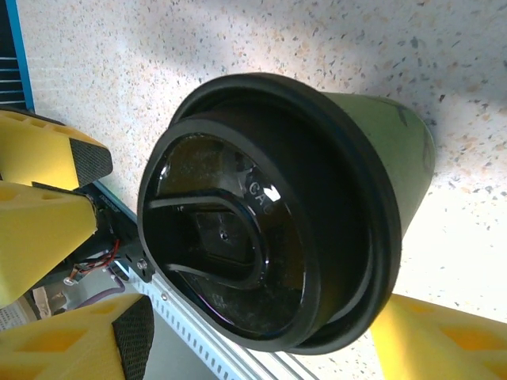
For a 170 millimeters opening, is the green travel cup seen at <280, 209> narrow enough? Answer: yes
